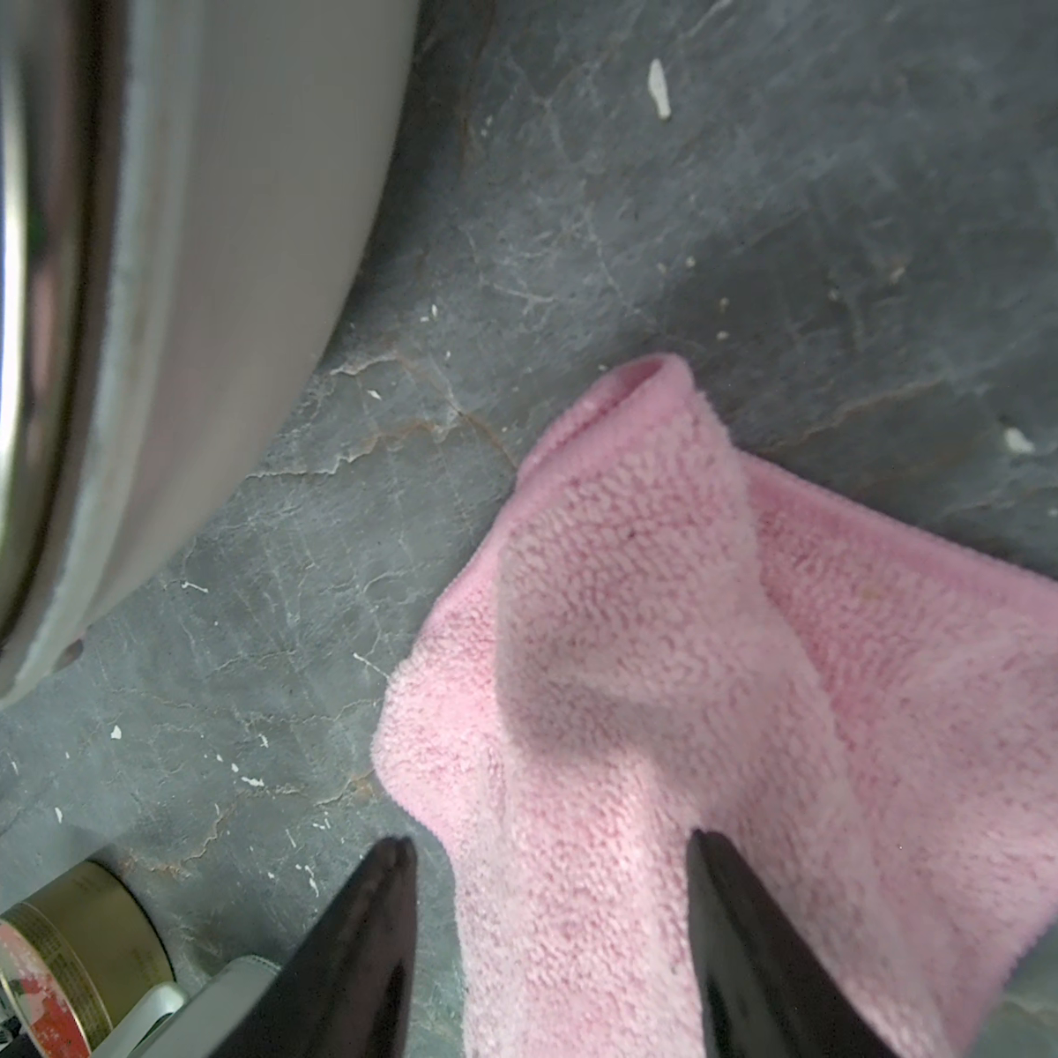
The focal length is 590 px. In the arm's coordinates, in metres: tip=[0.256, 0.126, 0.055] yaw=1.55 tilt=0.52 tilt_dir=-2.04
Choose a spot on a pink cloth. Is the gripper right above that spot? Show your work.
Pink cloth: pixel (905, 751)
Spot straight below the gripper: (594, 805)
Gap right in the picture ≈ 0.049 m
Gap up in the picture ≈ 0.011 m
Picture right, in the arm's axes = (cos(yaw), sin(yaw)) = (cos(1.55), sin(1.55)) = (0.021, 1.000)
Picture up, in the arm's axes = (-sin(yaw), cos(yaw)) = (-1.000, 0.021)
Move = gap right × picture right + gap up × picture up = 0.049 × (0.021, 1.000) + 0.011 × (-1.000, 0.021) = (-0.010, 0.049) m
Target = tip + move = (0.256, 0.126) + (-0.010, 0.049) = (0.246, 0.175) m
Length of the move = √((-0.010)² + 0.049²) = 0.050 m
Lined up (within 0.02 m)? 0.050 ≥ 0.02, so no
